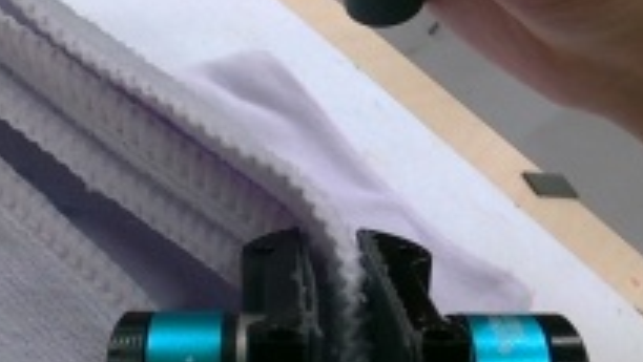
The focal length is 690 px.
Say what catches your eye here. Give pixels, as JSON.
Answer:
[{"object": "hem", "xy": [74, 86]}]

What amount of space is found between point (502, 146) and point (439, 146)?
86 millimetres

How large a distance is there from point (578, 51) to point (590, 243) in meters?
0.310

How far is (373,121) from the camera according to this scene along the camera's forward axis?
39.6 cm

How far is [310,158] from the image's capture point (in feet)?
1.047

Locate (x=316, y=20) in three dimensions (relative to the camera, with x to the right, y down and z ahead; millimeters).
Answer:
(-5, -106, 472)

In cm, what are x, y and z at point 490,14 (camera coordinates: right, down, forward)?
(4.1, -4.1, 17.9)

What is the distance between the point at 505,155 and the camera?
1.550 feet

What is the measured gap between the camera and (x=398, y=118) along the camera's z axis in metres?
0.413

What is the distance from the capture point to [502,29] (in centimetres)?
17.8

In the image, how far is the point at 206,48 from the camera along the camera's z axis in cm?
36.7

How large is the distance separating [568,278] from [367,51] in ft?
0.660

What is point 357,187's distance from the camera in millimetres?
323

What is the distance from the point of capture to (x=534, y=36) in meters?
0.170

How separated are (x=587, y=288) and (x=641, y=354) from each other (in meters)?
0.042
